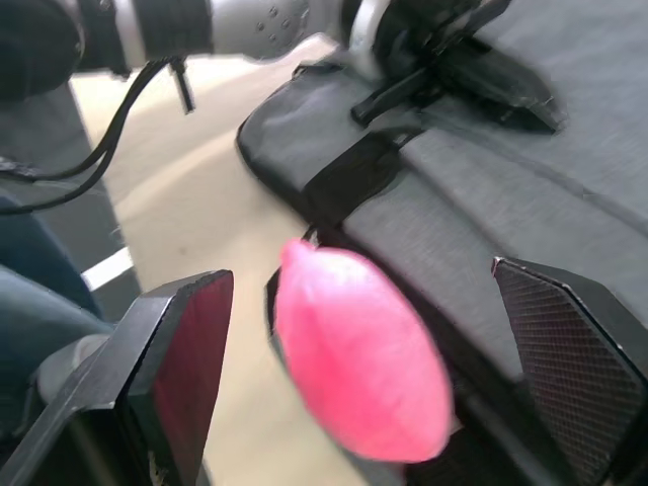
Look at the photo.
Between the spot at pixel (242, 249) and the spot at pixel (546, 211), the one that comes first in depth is the spot at pixel (546, 211).
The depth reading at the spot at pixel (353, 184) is 212 mm.
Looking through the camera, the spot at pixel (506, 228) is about 175 mm away.
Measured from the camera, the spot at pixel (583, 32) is 242 mm away.
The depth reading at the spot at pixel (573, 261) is 162 mm.
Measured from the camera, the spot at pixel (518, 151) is 204 mm away.
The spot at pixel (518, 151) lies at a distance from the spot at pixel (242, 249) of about 172 mm.
